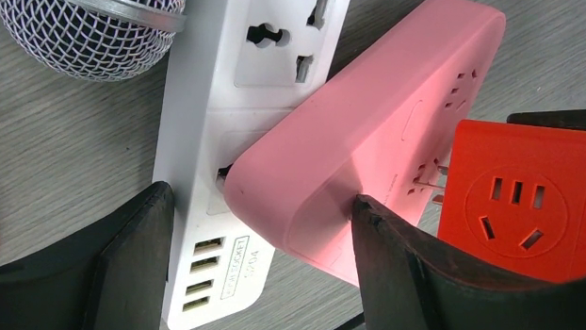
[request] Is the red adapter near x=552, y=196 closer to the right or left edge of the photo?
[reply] right
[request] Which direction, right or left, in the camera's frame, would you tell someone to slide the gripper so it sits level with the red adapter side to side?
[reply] right
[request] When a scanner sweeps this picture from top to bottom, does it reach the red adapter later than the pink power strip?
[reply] yes
